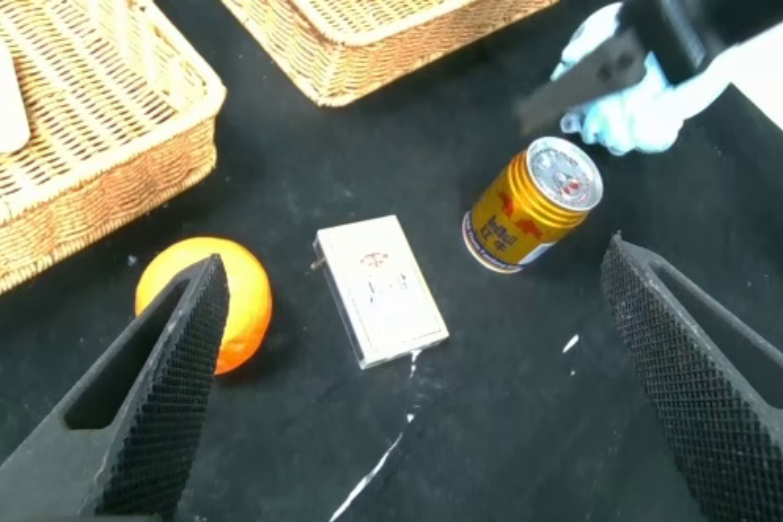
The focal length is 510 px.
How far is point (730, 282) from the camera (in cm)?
48.2
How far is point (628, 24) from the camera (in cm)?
24.1
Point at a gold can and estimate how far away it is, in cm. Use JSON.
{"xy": [535, 203], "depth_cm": 33.9}
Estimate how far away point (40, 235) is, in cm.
27.4
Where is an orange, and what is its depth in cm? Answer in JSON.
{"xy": [249, 316], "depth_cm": 26.3}
